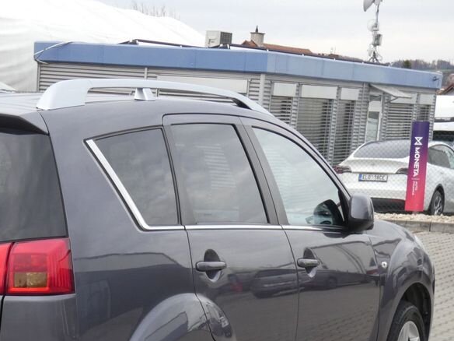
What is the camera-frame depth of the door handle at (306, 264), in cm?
599.5
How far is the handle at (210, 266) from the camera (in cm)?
522.3
